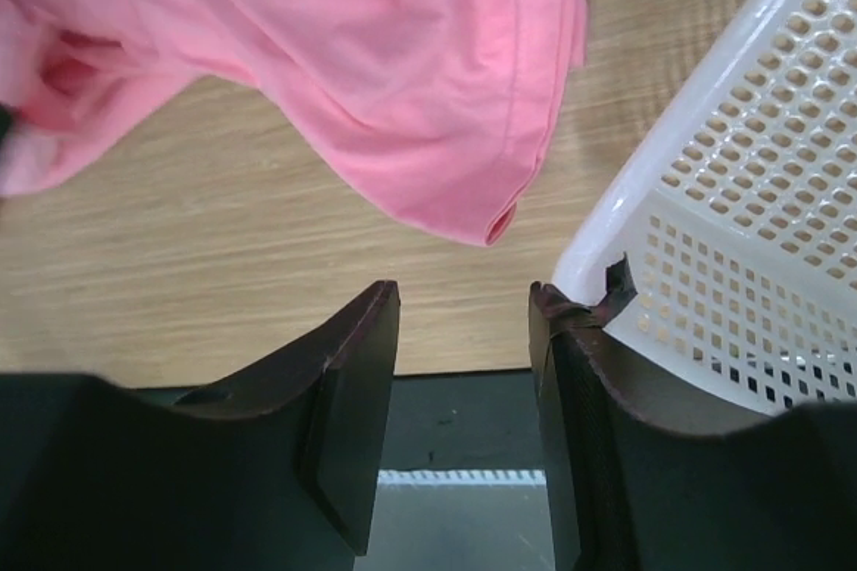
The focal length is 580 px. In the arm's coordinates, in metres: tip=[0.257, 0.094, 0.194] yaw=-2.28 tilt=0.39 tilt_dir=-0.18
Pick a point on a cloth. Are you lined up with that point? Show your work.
Cloth: pixel (402, 6)
Spot straight below the gripper: (536, 88)
Gap right in the picture: about -0.070 m
Gap up in the picture: about 0.037 m
Picture right, in the arm's axes = (cos(yaw), sin(yaw)) = (cos(-2.28), sin(-2.28)) = (-0.651, -0.759)
Picture up, in the arm's axes = (-sin(yaw), cos(yaw)) = (0.759, -0.651)
Move = gap right * picture right + gap up * picture up = -0.070 * (-0.651, -0.759) + 0.037 * (0.759, -0.651) = (0.074, 0.029) m
New position = tip + move = (0.257, 0.094) + (0.074, 0.029) = (0.331, 0.123) m
Length of the move = sqrt(0.074^2 + 0.029^2) = 0.079 m
Lined up (within 0.02 m)? 0.079 >= 0.02, so no
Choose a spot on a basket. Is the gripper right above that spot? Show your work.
Basket: pixel (772, 215)
Spot straight below the gripper: (536, 88)
Gap right in the picture: about 0.132 m
Gap up in the picture: about -0.063 m
Picture right, in the arm's axes = (cos(yaw), sin(yaw)) = (cos(-2.28), sin(-2.28)) = (-0.651, -0.759)
Picture up, in the arm's axes = (-sin(yaw), cos(yaw)) = (0.759, -0.651)
Move = gap right * picture right + gap up * picture up = 0.132 * (-0.651, -0.759) + (-0.063) * (0.759, -0.651) = (-0.134, -0.059) m
New position = tip + move = (0.257, 0.094) + (-0.134, -0.059) = (0.123, 0.035) m
Length of the move = sqrt((-0.134)^2 + (-0.059)^2) = 0.146 m
Lined up (within 0.02 m)? 0.146 >= 0.02, so no
